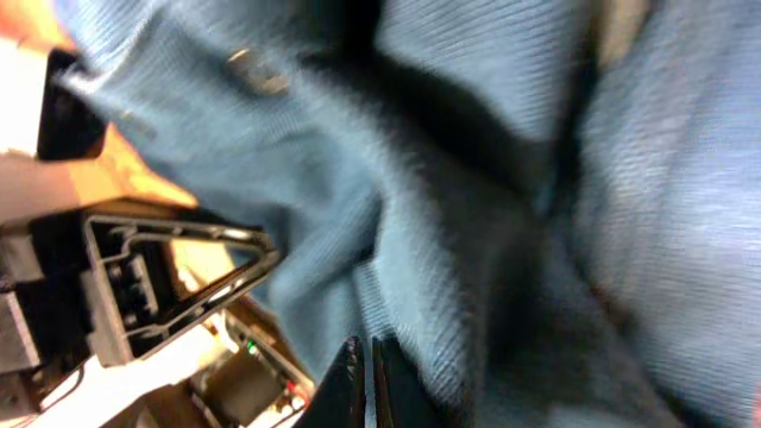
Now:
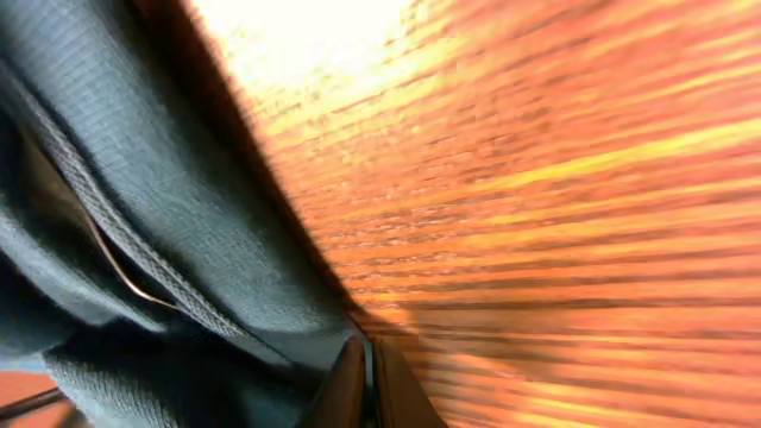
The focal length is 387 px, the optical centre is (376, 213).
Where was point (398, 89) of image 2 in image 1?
out of view
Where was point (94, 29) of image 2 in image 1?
out of view
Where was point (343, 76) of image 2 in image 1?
out of view
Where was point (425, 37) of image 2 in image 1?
out of view
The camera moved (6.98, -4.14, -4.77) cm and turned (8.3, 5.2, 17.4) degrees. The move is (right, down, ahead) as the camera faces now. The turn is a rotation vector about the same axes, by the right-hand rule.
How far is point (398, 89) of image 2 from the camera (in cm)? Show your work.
In image 1: out of view, so can't triangulate
Depth ≈ 5.8 cm
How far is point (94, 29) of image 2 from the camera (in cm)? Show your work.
In image 1: out of view, so can't triangulate
Depth ≈ 6.9 cm
